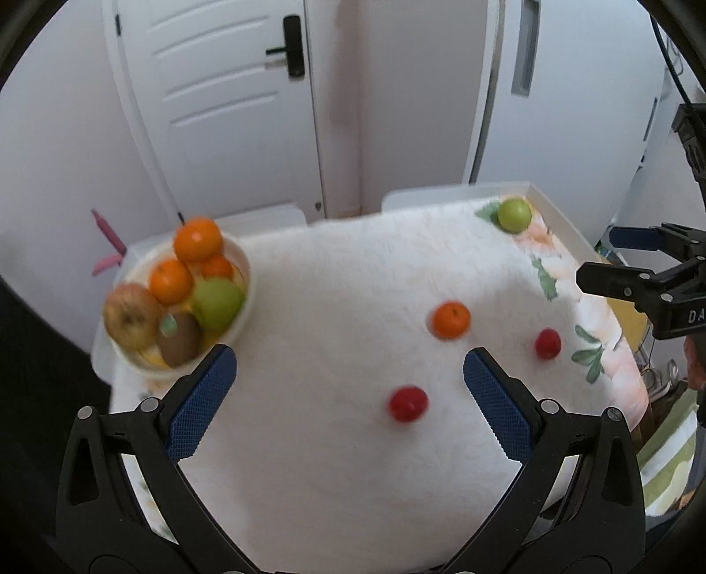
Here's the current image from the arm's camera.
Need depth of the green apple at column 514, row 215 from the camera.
31.6 cm
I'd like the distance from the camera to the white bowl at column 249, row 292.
24.8 cm
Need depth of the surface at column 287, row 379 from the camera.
22.3 cm
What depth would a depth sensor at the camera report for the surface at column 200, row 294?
22.0 cm
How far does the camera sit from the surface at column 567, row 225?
30.3 cm
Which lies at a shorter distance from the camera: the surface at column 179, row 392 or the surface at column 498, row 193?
The surface at column 179, row 392
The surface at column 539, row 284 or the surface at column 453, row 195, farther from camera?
The surface at column 453, row 195
